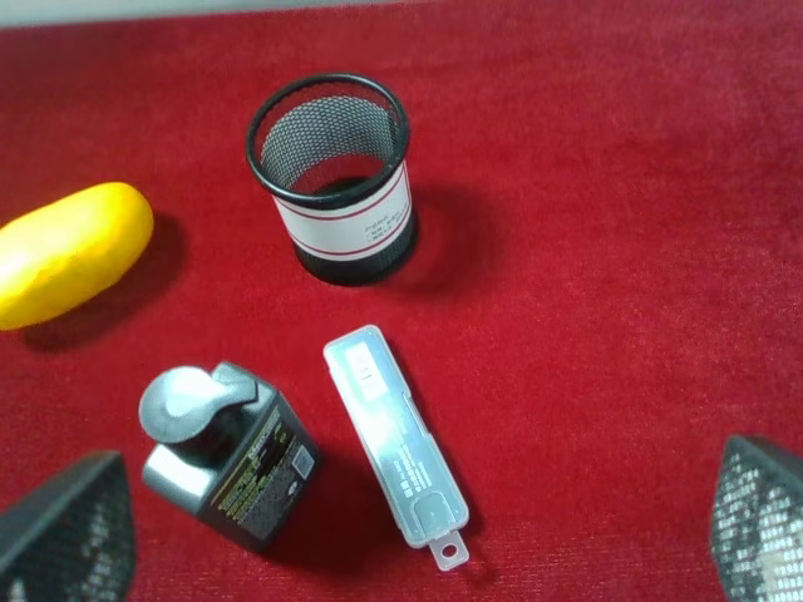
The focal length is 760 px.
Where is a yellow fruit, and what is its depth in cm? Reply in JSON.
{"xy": [68, 250], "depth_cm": 44.8}
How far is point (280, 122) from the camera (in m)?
0.439
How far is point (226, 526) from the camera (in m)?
0.351
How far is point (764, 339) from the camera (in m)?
0.434
